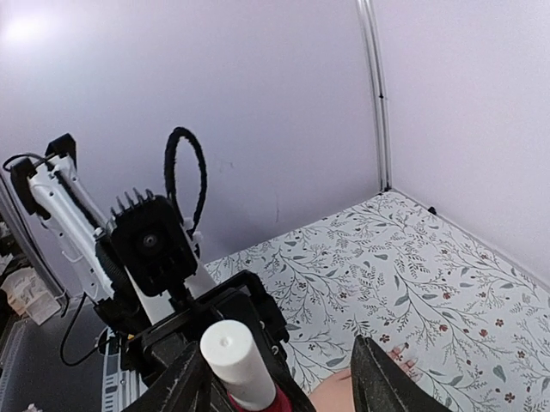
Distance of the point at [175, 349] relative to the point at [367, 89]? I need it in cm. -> Approximately 78.6 cm
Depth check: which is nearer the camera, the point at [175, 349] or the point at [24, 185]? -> The point at [175, 349]
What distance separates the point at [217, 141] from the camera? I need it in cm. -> Approximately 66.6 cm
